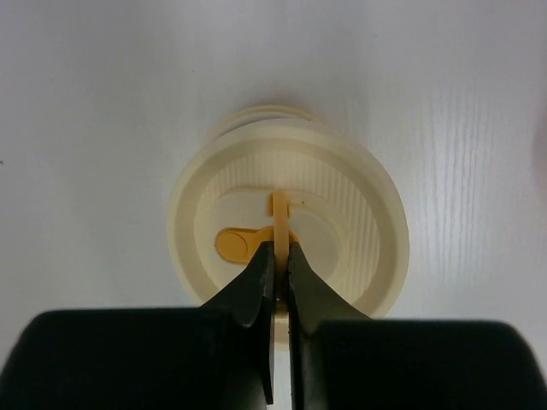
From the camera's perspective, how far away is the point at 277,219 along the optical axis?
0.481ft

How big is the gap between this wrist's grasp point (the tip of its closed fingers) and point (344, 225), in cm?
3.4

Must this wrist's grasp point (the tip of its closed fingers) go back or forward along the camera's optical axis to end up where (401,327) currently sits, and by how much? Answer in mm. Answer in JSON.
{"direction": "back", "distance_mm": 116}

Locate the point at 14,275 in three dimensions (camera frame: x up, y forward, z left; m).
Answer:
(-0.066, 0.313, 0.251)

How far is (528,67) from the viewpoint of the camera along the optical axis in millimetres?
226

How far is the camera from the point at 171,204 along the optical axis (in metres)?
0.17

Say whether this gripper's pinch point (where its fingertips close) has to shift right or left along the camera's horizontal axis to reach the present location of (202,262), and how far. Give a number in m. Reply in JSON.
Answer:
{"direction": "left", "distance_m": 0.040}

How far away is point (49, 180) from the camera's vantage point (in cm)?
28.1

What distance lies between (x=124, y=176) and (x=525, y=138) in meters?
0.31

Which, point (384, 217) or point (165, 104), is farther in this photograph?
point (165, 104)

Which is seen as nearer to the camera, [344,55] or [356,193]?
[356,193]

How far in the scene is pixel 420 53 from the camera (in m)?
0.23

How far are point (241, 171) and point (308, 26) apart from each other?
13.5 centimetres

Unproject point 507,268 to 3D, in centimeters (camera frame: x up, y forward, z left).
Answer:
(-5.2, 27.1, -18.8)

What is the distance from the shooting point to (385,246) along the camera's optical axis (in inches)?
6.31

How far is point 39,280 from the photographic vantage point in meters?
0.31

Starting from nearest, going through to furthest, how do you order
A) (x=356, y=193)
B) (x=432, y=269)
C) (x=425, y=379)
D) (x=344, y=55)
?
1. (x=425, y=379)
2. (x=356, y=193)
3. (x=344, y=55)
4. (x=432, y=269)

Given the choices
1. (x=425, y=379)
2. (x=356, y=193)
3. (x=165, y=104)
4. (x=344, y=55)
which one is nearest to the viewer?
(x=425, y=379)

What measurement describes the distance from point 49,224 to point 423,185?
319 mm

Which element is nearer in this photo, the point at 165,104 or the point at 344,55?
the point at 344,55

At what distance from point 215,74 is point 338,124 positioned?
9.8cm

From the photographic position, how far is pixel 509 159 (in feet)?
0.80

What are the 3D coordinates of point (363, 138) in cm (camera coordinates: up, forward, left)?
(5.0, 24.9, -6.4)

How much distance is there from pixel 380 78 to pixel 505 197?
0.13 meters

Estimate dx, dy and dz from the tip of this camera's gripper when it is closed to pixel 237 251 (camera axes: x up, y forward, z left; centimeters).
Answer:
(-0.3, 1.1, 2.0)

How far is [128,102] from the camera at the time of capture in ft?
0.84

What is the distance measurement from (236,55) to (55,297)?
0.919 feet
